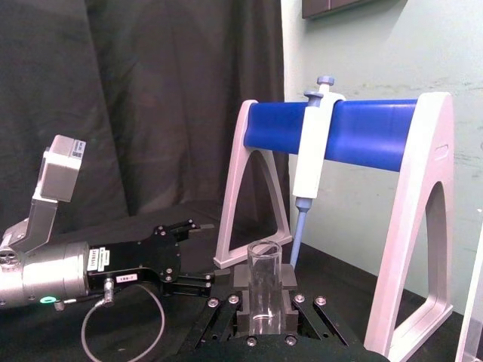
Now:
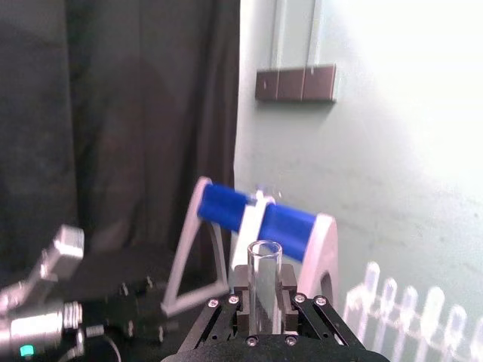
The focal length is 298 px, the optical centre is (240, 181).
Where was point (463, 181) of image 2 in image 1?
out of view
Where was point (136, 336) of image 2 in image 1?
[176, 283]
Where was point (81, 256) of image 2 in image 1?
[79, 168]
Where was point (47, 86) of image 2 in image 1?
[64, 25]
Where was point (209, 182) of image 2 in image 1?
[254, 102]
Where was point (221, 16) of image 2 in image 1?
out of view
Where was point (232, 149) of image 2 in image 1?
[281, 87]
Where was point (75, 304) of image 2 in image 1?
[102, 247]
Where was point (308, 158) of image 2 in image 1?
[377, 78]
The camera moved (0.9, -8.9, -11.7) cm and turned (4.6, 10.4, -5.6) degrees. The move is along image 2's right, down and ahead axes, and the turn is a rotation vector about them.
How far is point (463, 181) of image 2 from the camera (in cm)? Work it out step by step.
In image 1: out of view, so can't triangulate
Depth by eye: about 61.5 cm
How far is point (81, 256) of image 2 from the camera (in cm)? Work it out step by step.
In image 1: (79, 168)
Lens distortion: small
Corrected for the turn = (79, 168) rotated by (-4.6, -10.4, 5.6) degrees = (2, 171)
Parallax in y = 171 - 256 = -85 px
Pixels from centre = 171 - 181 = -10 px
Depth = (focal length * move down - pixels from centre * move ahead) / parallax = (298 * (-8.9) - (-10) * (-11.7)) / (-85) = (-2652.2 - 117) / (-85) = -2769.2 / (-85) = 32.6 cm
